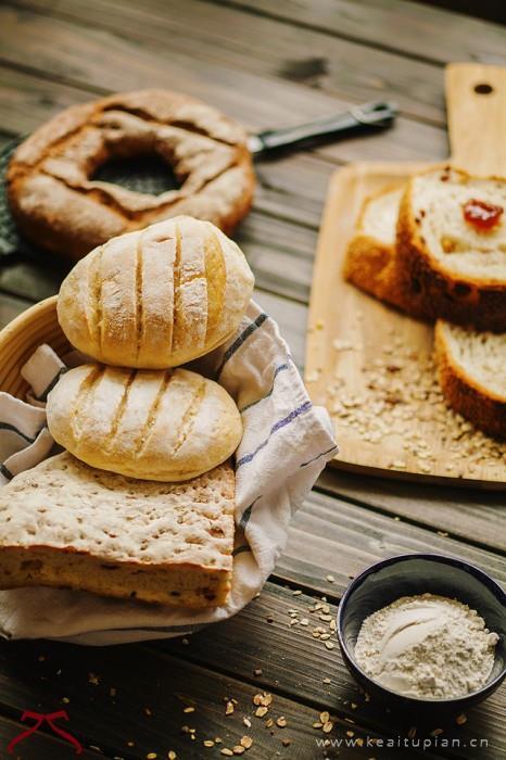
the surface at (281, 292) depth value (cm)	123
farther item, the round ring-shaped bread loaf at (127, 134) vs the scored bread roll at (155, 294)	round ring-shaped bread loaf
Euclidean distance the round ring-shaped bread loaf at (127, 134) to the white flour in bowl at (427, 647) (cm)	60
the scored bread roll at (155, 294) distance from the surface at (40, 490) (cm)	16
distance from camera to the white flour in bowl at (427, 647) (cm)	87
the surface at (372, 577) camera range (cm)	92
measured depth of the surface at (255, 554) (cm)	91
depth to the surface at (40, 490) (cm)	89
